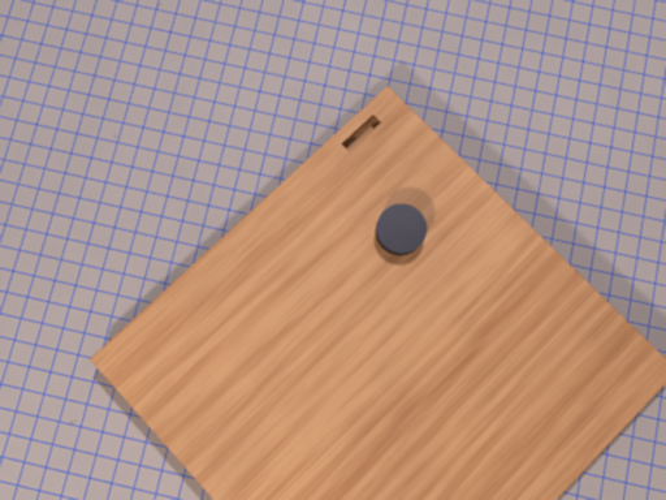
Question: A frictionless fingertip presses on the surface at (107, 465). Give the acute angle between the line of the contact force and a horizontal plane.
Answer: 90°.

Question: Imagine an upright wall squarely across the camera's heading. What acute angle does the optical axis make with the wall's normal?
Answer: 81°.

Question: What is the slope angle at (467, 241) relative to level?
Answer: 0°.

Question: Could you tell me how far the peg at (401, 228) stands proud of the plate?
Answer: 1 centimeter.

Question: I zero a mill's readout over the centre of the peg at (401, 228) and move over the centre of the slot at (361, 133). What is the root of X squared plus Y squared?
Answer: 6 centimeters.

